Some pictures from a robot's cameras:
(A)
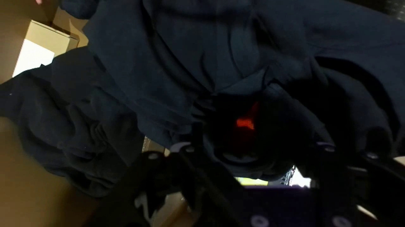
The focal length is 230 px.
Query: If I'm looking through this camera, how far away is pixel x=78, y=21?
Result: 58.6 centimeters
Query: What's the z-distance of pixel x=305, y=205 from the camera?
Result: 8.6 centimeters
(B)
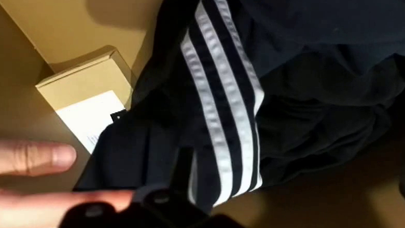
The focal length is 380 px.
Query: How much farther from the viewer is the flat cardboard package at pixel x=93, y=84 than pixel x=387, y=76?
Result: 16.9 centimeters
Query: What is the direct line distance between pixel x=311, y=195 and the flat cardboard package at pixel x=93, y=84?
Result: 37.5 centimeters
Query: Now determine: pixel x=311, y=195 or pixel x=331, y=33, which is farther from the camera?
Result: Pixel x=311, y=195
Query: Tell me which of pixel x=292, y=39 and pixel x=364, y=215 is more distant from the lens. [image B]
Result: Pixel x=364, y=215
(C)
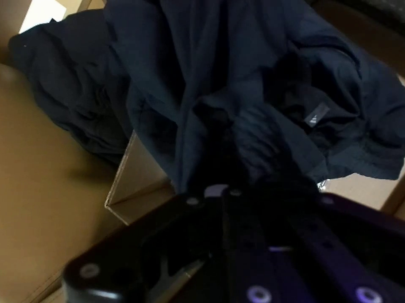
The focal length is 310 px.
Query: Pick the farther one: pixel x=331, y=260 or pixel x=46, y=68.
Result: Pixel x=46, y=68
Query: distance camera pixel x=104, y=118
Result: 57.0 centimeters
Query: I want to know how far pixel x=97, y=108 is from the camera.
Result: 56.2 centimeters
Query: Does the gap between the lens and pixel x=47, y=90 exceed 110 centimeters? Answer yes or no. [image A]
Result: No
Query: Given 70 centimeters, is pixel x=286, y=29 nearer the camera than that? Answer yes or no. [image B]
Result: Yes
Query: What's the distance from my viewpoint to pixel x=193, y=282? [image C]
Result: 8.5 centimeters
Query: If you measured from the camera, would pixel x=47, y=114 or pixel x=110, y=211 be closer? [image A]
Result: Pixel x=110, y=211
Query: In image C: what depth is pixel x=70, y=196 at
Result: 49.7 centimeters
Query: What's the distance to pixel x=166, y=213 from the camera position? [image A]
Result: 38.7 centimeters
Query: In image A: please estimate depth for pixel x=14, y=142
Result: 46.8 centimeters
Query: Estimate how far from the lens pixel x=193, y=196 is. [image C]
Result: 12.2 centimeters
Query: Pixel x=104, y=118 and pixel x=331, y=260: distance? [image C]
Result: 54.0 centimeters
